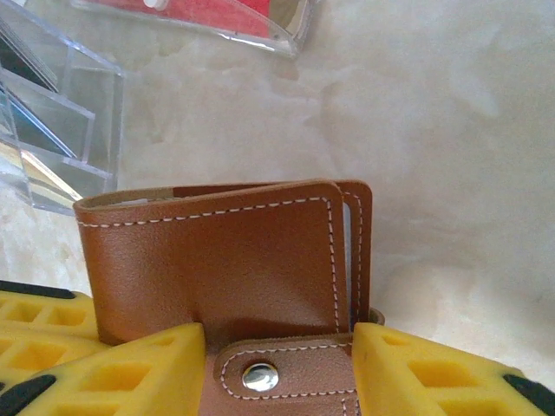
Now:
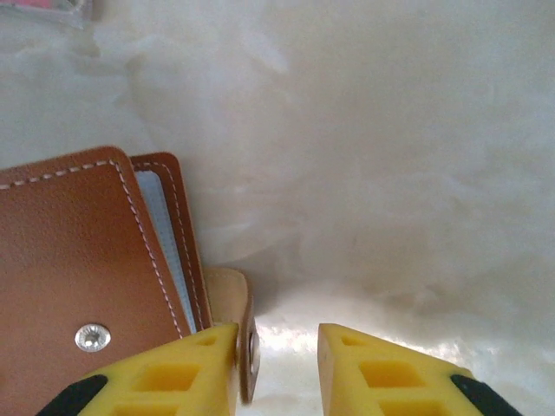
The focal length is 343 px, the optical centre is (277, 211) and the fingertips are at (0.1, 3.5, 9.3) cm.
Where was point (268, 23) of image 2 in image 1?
[484, 65]
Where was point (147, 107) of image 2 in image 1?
[335, 131]
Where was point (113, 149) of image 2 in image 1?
[328, 186]
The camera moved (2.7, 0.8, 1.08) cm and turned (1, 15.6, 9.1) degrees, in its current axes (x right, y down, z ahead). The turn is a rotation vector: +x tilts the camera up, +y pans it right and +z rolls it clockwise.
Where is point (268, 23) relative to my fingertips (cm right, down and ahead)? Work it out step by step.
Same point in image 1: (484, 65)
Lens distortion: small
With the camera's turn undone = (484, 65) rotated by (-1, -15.6, -9.1) degrees = (350, 66)
Shift in x = 350 - 268 = 82 px
Pixels from centre = 350 - 277 = 73 px
Depth = (focal length * move right - pixels from centre * move ahead) / shift = (343 * 2.7 - 73 * 1.08) / 82 = (926.1 - 78.84) / 82 = 847.26 / 82 = 10.3 cm
Right of the camera = (x - centre x) * depth / focal length = (268 - 277) * 10.3 / 343 = -0.3 cm
Down from the camera = (y - centre y) * depth / focal length = (23 - 211) * 10.3 / 343 = -5.6 cm
From the fingertips = (right, down, depth) - fingertips = (-0.3, -5.6, 10.3) - (0.1, 3.5, 9.3) = (-0.4, -9.1, 1.0) cm
Between the fingers? no
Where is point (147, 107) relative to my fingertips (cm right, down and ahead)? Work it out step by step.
Same point in image 1: (335, 131)
Lens distortion: small
With the camera's turn undone = (335, 131) rotated by (-1, -15.6, -9.1) degrees = (228, 137)
Shift in x = 228 - 147 = 81 px
Pixels from centre = 228 - 277 = -49 px
Depth = (focal length * move right - pixels from centre * move ahead) / shift = (343 * 2.7 - (-49) * 1.08) / 81 = (926.1 - (-52.92)) / 81 = 979.02 / 81 = 12.1 cm
Right of the camera = (x - centre x) * depth / focal length = (147 - 277) * 12.1 / 343 = -4.6 cm
Down from the camera = (y - centre y) * depth / focal length = (107 - 211) * 12.1 / 343 = -3.7 cm
From the fingertips = (right, down, depth) - fingertips = (-4.6, -3.7, 12.1) - (0.1, 3.5, 9.3) = (-4.7, -7.2, 2.8) cm
Between the fingers? no
